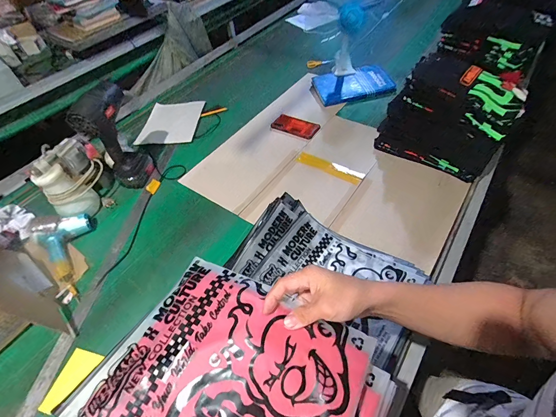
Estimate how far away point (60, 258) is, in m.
0.722
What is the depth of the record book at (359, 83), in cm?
112.3
